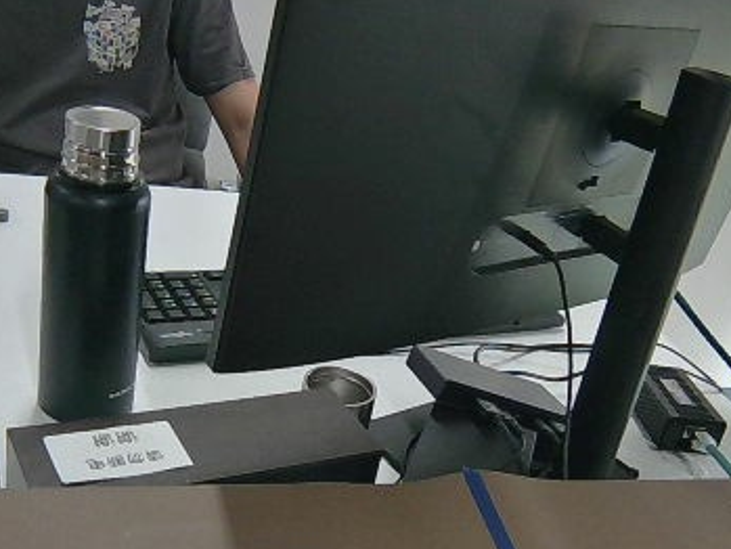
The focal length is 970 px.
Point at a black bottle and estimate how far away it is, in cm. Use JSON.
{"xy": [95, 227], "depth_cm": 64.3}
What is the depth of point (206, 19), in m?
1.387
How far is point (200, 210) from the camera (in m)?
1.106
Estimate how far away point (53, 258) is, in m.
0.659
